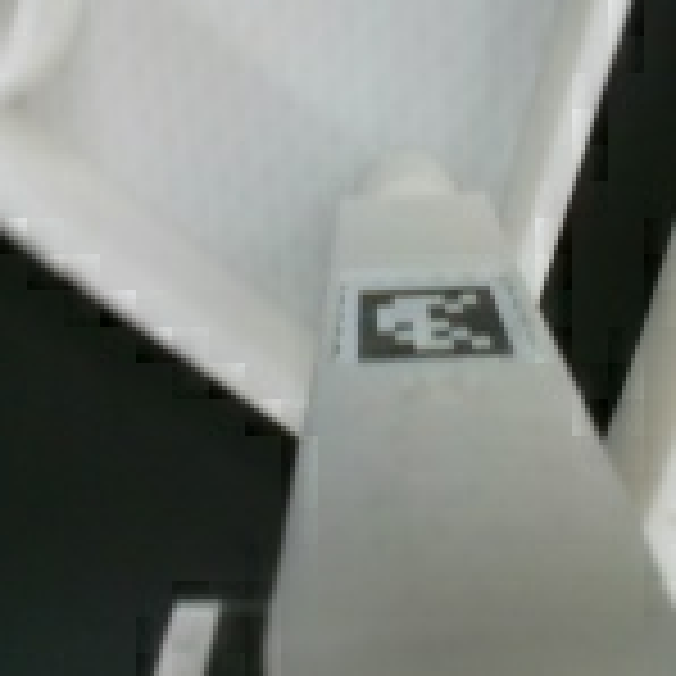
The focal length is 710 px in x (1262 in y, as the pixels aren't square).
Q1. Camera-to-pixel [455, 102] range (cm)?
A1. Seen from the camera, pixel [455, 102] lies at a depth of 17.7 centimetres.

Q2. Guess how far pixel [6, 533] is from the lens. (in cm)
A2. As far as I can tell, pixel [6, 533] is 20.3 centimetres from the camera.

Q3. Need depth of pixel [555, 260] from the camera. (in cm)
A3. The estimated depth of pixel [555, 260] from the camera is 18.3 centimetres.

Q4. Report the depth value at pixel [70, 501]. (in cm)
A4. Measured from the camera, pixel [70, 501] is 20.1 centimetres away.

